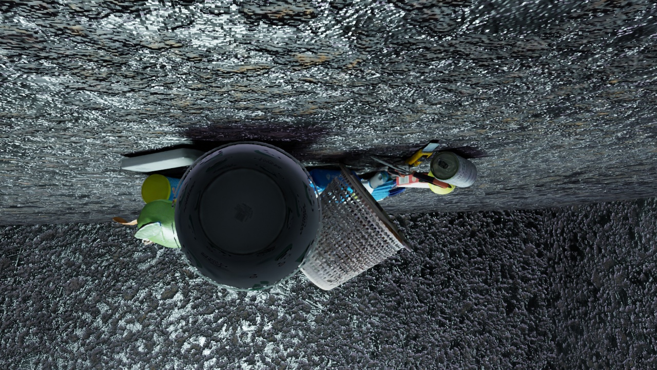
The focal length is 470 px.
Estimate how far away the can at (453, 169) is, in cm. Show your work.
Edge pixels: (431, 160), (476, 178)
Actual span across the view: about 9.6 cm
Apparent span = sqrt((476 - 431)^2 + (178 - 160)^2) = 48 px
Distance from the camera = focal length * actual span / apparent span = 470 * 9.6 / 48 = 94.0 cm
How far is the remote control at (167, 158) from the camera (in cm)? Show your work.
Edge pixels: (121, 166), (203, 153)
Actual span across the view: about 14.0 cm
Apparent span = sqrt((203 - 121)^2 + (166 - 153)^2) = 83 px
Distance from the camera = focal length * actual span / apparent span = 470 * 14.0 / 83 = 79.3 cm
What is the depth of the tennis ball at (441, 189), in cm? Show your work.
Edge pixels: (428, 173), (455, 188)
Actual span across the view: about 6.8 cm
Apparent span = sqrt((455 - 428)^2 + (188 - 173)^2) = 31 px
Distance from the camera = focal length * actual span / apparent span = 470 * 6.8 / 31 = 103.1 cm
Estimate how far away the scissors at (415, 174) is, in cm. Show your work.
Edge pixels: (373, 158), (450, 185)
Actual span across the view: about 16.8 cm
Apparent span = sqrt((450 - 373)^2 + (185 - 158)^2) = 82 px
Distance from the camera = focal length * actual span / apparent span = 470 * 16.8 / 82 = 96.3 cm
